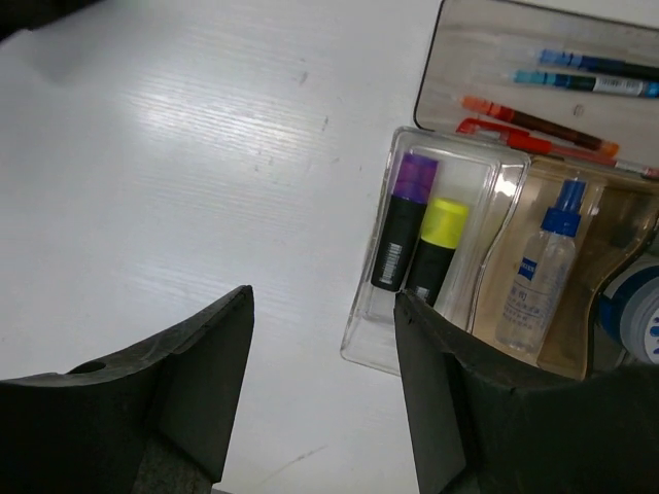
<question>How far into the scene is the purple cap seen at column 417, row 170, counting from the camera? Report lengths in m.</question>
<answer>0.290 m.</answer>
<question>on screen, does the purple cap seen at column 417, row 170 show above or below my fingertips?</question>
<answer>Above.</answer>
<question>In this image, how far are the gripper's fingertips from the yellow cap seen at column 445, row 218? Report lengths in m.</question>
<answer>0.169 m.</answer>
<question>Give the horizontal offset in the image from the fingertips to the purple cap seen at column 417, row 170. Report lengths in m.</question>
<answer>Right by 0.062 m.</answer>
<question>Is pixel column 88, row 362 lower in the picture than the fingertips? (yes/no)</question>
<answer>Yes.</answer>
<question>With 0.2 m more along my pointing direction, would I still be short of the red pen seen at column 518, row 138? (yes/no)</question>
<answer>No.</answer>
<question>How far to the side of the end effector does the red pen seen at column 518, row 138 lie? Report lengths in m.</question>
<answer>Right by 0.132 m.</answer>
